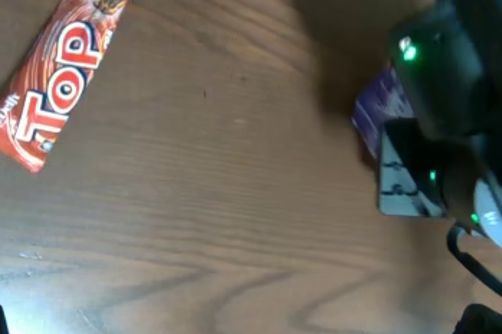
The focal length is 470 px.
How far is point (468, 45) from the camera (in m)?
0.194
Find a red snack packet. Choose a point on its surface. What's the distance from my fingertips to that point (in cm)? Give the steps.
Where the fingertips would meet: at (225, 330), depth ~ 9.5 cm
Red snack packet: at (22, 125), depth ~ 30.1 cm
Forward = object depth - fingertip depth = 30.1 - 9.5 = 20.6 cm
Right of the fingertips ~ -13.3 cm
Down from the fingertips ~ -5.9 cm
Straight-line distance = sqrt(forward**2 + right**2 + down**2) = sqrt(20.6**2 + (-13.3)**2 + (-5.9)**2) = 25.2 cm
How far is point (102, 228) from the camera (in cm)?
35.0
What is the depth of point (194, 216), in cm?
38.3
